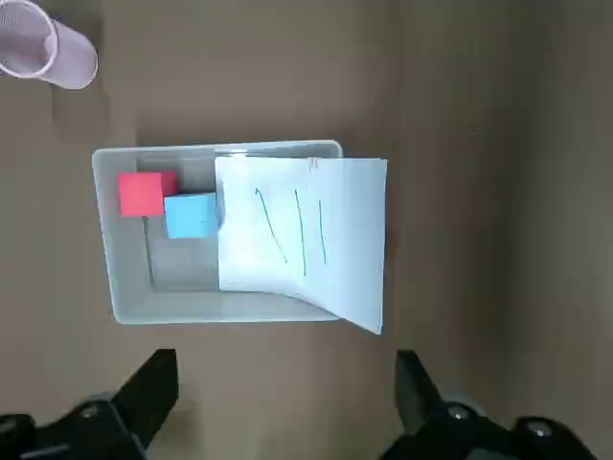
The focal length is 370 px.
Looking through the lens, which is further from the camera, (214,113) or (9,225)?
(9,225)

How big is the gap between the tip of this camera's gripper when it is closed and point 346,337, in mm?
489

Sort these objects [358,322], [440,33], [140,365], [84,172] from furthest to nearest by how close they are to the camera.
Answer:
[140,365] → [84,172] → [440,33] → [358,322]

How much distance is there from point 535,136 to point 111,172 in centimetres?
61.6

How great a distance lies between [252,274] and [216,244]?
0.074m

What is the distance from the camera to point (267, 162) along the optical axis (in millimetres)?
568

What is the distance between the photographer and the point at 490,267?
0.595 m

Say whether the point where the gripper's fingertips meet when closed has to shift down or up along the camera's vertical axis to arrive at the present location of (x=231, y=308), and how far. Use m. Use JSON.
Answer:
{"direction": "down", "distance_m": 0.057}

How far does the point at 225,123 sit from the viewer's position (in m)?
0.560

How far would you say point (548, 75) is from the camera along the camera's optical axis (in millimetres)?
538

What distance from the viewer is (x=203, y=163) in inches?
22.53

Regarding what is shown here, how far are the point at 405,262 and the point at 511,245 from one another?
6.70 inches

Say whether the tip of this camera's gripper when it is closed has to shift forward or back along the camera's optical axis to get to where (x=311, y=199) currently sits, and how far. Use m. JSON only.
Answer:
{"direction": "forward", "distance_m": 0.389}

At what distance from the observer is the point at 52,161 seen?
574 mm

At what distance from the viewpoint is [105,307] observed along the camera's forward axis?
620 millimetres

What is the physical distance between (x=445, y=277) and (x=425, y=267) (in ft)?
0.122

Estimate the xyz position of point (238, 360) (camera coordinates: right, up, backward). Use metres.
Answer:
(-0.119, -0.215, -0.636)

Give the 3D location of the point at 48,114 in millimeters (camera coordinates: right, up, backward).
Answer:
(-396, 184, -561)

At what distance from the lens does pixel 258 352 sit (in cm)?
63.2

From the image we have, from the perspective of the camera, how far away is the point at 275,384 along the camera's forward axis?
644 mm

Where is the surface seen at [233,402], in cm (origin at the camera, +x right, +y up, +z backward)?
(-13.2, -29.5, -65.2)

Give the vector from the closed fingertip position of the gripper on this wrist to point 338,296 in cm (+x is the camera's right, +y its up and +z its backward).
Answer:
(5.0, -3.3, -35.3)

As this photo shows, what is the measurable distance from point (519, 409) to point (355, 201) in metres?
0.501

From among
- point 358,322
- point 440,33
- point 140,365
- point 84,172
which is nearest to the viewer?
point 358,322

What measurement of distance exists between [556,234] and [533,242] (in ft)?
0.128

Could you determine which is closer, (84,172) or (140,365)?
(84,172)
